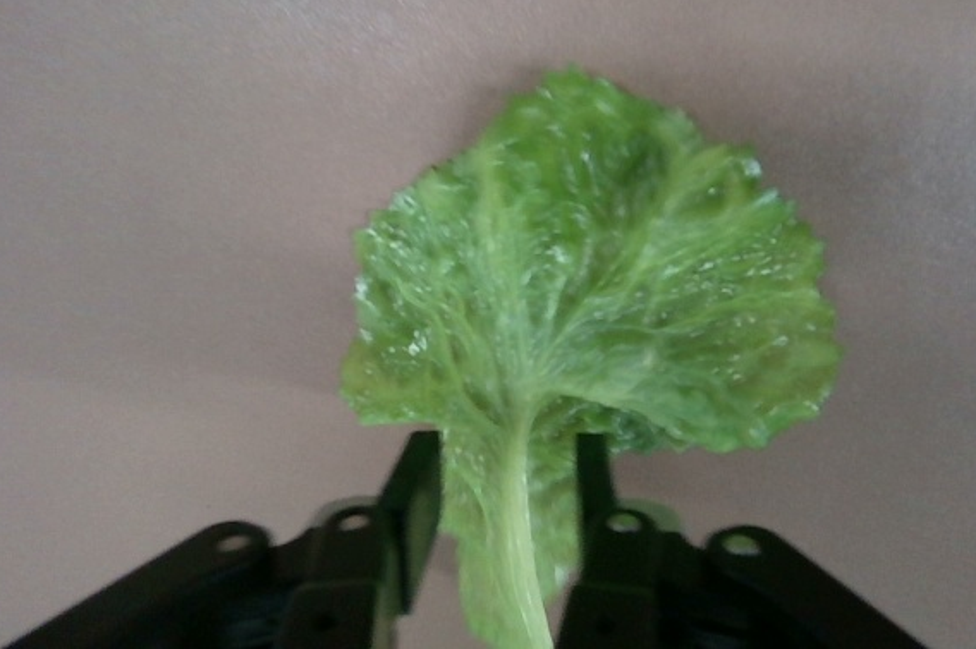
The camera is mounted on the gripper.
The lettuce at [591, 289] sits 5.6 cm from the gripper's fingertips.
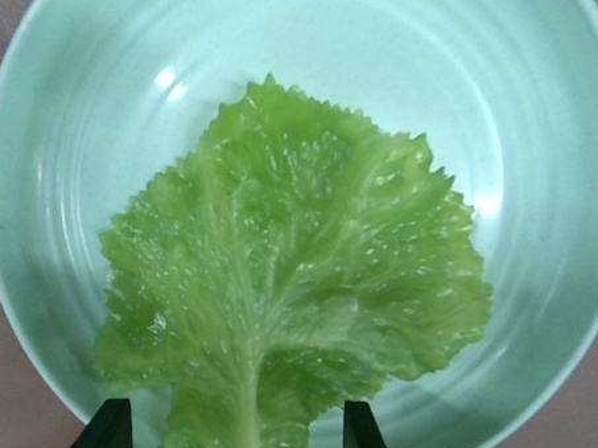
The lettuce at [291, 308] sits 4.9 cm from the gripper's fingertips.
